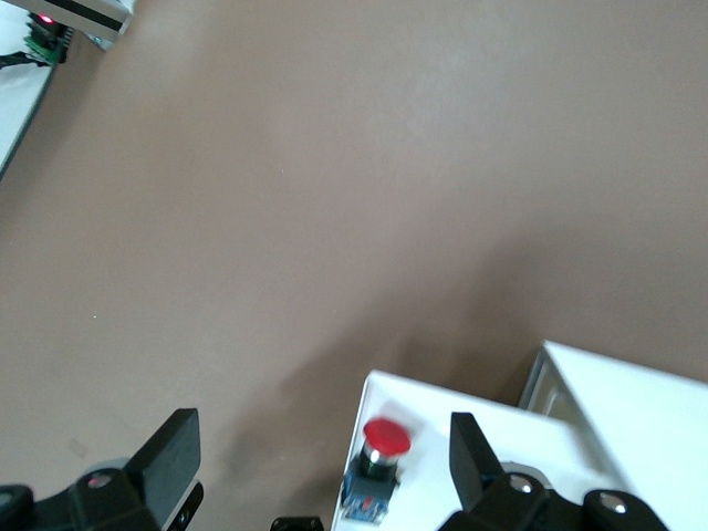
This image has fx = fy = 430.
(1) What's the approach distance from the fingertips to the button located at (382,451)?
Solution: Approximately 0.135 m.
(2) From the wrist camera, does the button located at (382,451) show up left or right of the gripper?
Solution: Easy: right.
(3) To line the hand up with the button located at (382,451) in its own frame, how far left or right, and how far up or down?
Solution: Move 0.031 m to the right and 0.090 m down.
